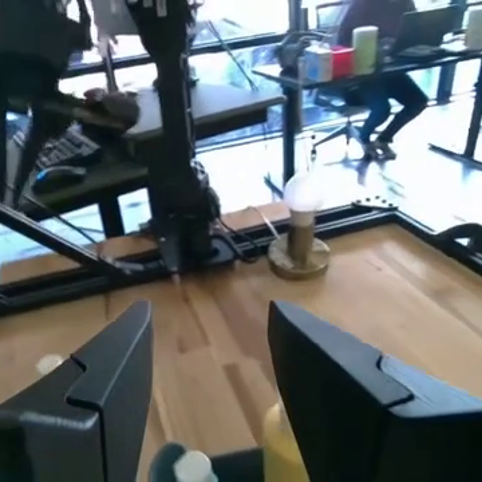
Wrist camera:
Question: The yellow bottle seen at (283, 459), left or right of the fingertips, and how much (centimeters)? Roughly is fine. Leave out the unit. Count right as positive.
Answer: 6

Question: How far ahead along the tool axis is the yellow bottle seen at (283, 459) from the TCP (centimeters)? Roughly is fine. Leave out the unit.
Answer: 12

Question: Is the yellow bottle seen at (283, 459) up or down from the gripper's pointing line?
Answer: down

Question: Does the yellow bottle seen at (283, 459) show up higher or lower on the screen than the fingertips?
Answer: lower

